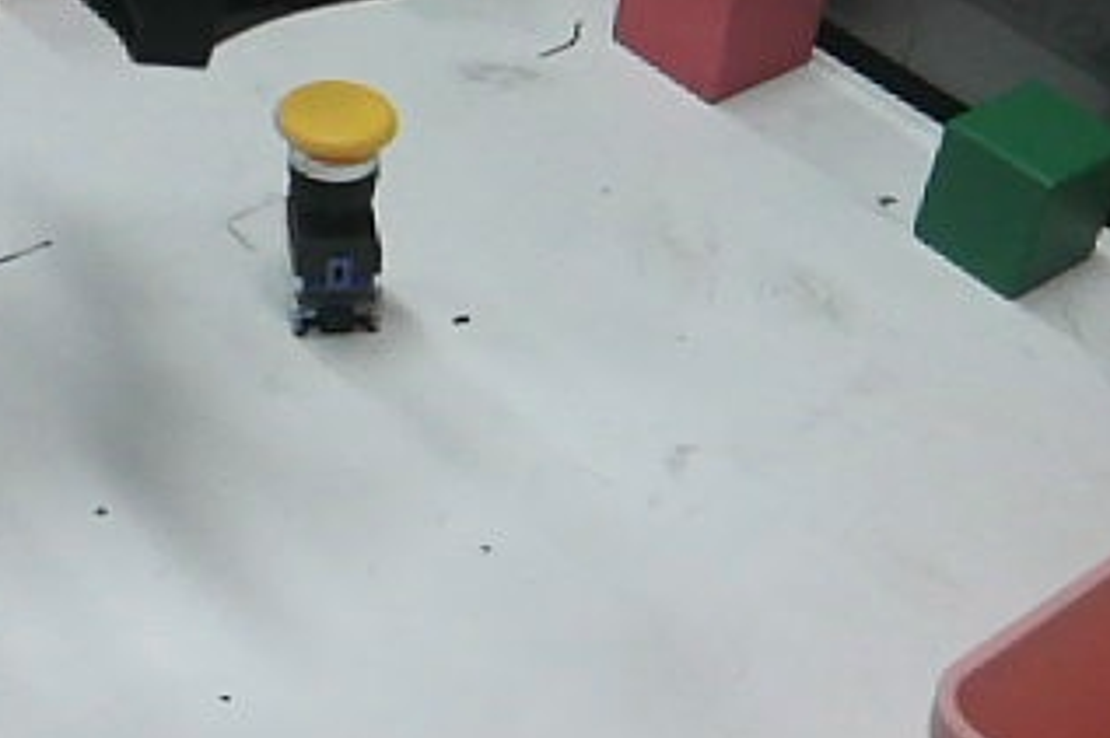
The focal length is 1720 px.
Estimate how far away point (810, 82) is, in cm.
70.6
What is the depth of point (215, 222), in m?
0.62
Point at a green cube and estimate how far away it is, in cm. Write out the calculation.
Position in the image: (1027, 169)
Edge pixels: (970, 270), (1070, 102)
Span in the image = sqrt((1070 - 970)**2 + (270 - 102)**2) = 196 px
Physical span ~ 6.6 cm
Distance from the camera = focal length * physical span / span in the image = 1720 * 6.6 / 196 = 57.9 cm
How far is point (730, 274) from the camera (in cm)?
62.5
